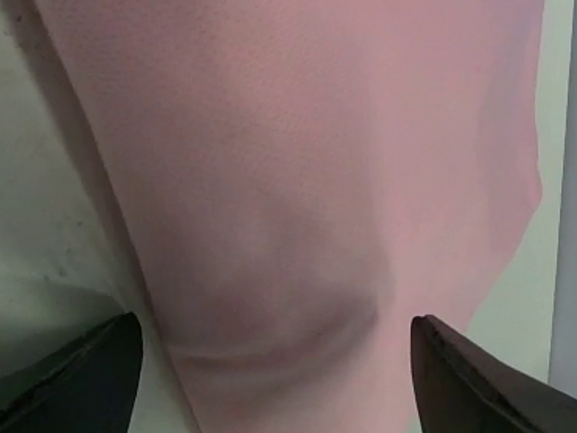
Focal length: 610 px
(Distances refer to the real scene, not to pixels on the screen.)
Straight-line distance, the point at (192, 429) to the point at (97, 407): 0.078 m.
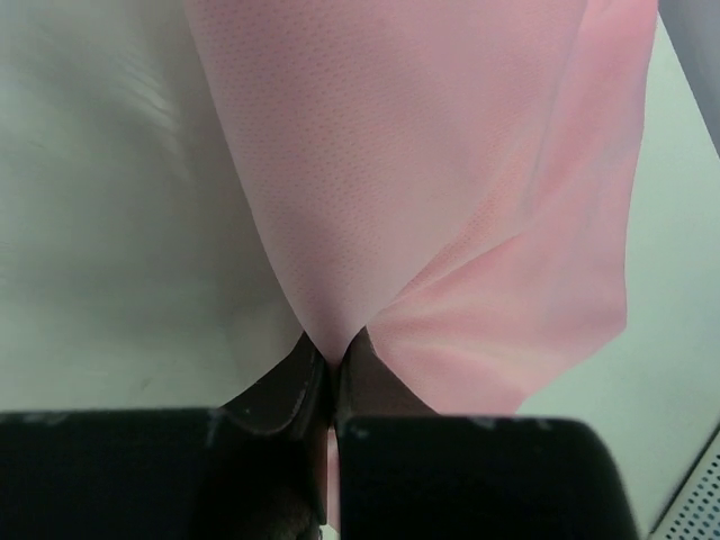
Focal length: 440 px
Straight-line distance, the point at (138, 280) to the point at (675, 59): 0.287 m.
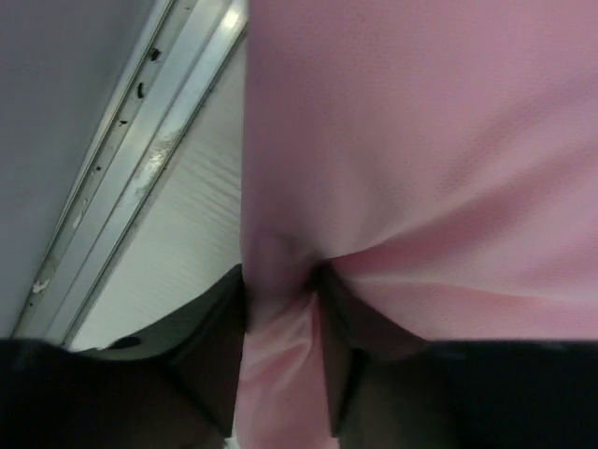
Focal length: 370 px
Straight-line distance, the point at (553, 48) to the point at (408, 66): 0.046 m.
